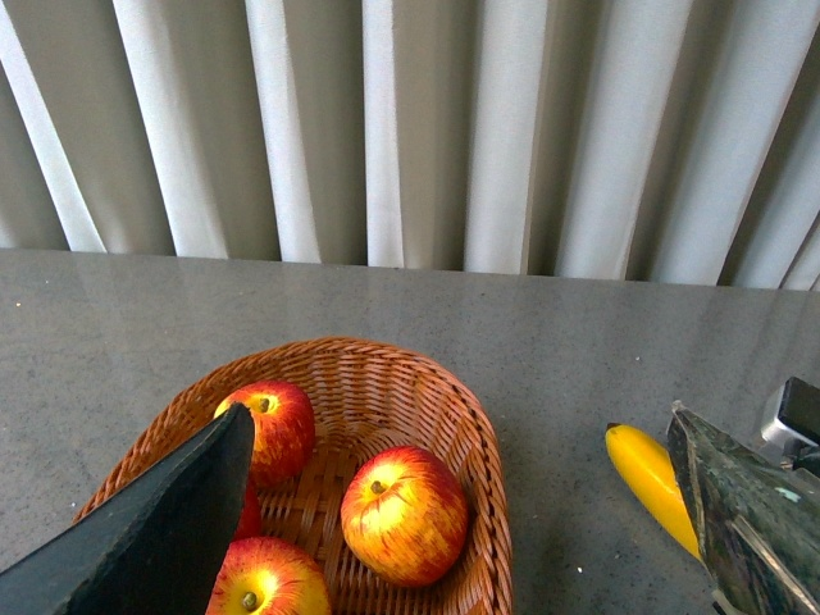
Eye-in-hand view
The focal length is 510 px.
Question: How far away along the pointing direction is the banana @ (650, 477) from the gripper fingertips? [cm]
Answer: 17.7 cm

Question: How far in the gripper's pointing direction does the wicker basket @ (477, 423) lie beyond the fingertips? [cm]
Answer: 18.1 cm

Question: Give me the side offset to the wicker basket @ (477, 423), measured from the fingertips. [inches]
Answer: Right 1.5 in

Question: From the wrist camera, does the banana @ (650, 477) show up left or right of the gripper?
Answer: Right

